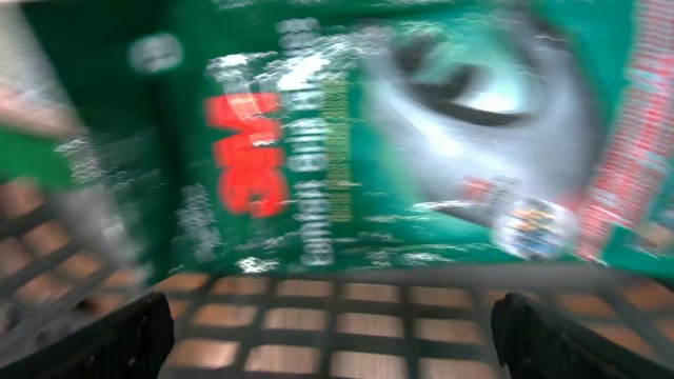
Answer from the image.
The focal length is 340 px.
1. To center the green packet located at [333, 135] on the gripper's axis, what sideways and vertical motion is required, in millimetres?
It's 1mm left and 28mm up in the gripper's frame.
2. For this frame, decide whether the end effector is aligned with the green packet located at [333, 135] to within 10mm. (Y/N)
N.
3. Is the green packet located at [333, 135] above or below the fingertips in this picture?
The green packet located at [333, 135] appears above the fingertips in the picture.
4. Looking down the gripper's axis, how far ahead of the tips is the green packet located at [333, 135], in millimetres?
The green packet located at [333, 135]: 75mm.
